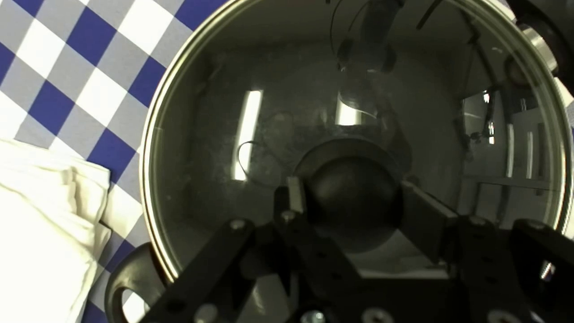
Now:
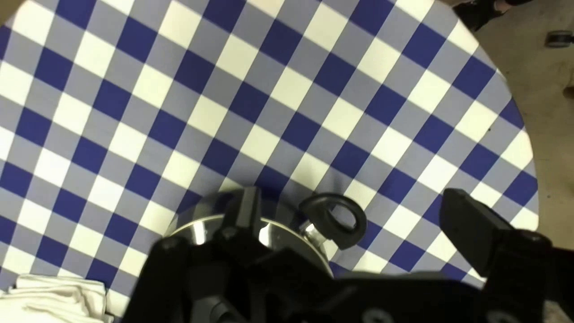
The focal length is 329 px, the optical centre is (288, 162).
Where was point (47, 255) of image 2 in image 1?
[44, 115]
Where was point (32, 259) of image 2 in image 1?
[22, 117]
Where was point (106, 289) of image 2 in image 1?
[112, 182]
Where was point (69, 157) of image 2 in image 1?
out of view
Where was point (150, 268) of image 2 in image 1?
on the gripper
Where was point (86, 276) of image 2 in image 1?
[87, 157]
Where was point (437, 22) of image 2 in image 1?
out of view
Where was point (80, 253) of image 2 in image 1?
[88, 117]
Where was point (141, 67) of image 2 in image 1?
out of view
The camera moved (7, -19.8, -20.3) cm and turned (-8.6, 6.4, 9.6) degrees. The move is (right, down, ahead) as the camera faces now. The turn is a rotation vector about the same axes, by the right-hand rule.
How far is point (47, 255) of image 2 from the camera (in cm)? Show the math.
In image 1: (44, 115)
Lens distortion: small
Without the rotation = (44, 115) rotated by (8.6, -6.4, -9.6) degrees = (-35, 107)
Disparity in y = 107 − 255 = -148 px
Pixels from centre = 107 − 162 = -55 px
Depth = (focal length × move down − pixels from centre × move ahead) / disparity = (329 × (-19.8) − (-55) × (-20.3)) / (-148) = (-6514.2 − 1116.5) / (-148) = -7630.7 / (-148) = 51.6 cm
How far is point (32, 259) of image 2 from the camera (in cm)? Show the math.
In image 1: (22, 117)
Lens distortion: small
Without the rotation = (22, 117) rotated by (8.6, -6.4, -9.6) degrees = (-62, 113)
Disparity in y = 113 − 259 = -146 px
Pixels from centre = 113 − 162 = -49 px
Depth = (focal length × move down − pixels from centre × move ahead) / disparity = (329 × (-19.8) − (-49) × (-20.3)) / (-146) = (-6514.2 − 994.7) / (-146) = -7508.9 / (-146) = 51.4 cm
